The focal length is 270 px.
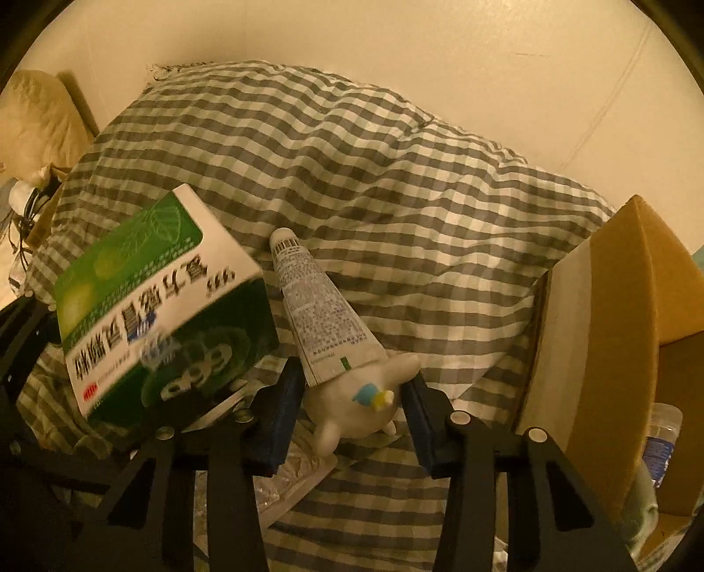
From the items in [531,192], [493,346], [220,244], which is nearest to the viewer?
[220,244]

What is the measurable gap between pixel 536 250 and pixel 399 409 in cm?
14.9

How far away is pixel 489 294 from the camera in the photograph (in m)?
0.164

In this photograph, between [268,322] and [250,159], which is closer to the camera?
[268,322]

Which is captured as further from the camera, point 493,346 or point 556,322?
point 493,346

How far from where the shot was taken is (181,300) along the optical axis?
7.4 centimetres

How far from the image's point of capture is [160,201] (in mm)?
93

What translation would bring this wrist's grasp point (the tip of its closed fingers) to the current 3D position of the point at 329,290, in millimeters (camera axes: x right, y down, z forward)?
(-11, -38, -7)

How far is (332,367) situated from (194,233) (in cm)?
7.2

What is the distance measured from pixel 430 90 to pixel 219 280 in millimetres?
258

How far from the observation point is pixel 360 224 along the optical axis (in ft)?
0.578

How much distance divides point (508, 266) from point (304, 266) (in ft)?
0.450

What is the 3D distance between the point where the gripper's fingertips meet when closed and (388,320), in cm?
4.0

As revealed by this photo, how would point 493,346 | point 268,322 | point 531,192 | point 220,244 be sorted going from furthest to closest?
point 531,192, point 493,346, point 268,322, point 220,244

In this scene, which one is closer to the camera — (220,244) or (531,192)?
(220,244)

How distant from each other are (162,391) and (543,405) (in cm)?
17.3

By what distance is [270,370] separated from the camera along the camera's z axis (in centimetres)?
14.1

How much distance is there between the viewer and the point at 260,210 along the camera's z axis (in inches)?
6.45

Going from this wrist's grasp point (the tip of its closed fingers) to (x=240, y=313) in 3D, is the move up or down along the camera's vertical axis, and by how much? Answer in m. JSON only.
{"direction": "up", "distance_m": 0.030}

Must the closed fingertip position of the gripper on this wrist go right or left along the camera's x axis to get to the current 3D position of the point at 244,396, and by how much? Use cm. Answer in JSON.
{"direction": "left", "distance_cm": 5.9}

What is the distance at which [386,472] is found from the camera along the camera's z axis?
12.6 centimetres

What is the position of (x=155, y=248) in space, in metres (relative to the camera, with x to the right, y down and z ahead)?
(-0.072, -0.017, 0.081)

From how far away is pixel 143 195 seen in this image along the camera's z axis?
0.479 feet

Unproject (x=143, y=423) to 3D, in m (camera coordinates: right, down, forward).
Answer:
(-0.086, 0.053, 0.079)

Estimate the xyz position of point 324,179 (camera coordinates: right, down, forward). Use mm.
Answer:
(-19, -80, 178)

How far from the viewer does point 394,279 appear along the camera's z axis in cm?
16.3

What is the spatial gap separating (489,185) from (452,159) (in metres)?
0.035
